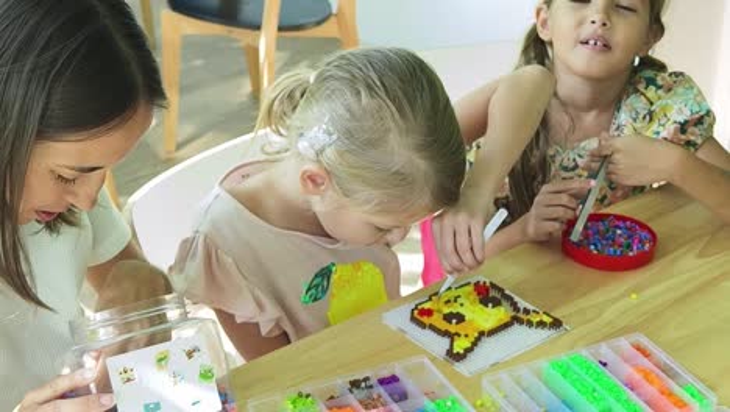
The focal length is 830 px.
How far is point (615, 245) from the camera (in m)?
0.973
